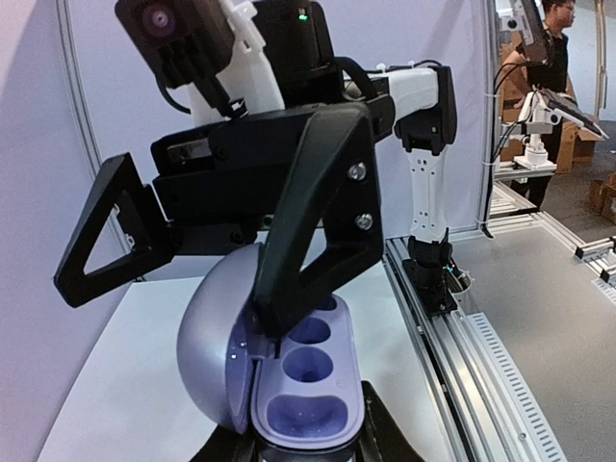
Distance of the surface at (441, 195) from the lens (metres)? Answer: About 0.535 m from the camera.
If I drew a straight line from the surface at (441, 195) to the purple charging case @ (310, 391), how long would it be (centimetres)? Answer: ~53.0 cm
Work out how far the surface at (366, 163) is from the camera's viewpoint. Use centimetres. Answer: That's 11.1 cm.
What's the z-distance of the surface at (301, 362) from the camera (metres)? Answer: About 0.083 m from the camera.
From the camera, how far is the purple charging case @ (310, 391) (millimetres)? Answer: That's 69 mm.
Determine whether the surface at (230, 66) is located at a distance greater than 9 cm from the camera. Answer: yes
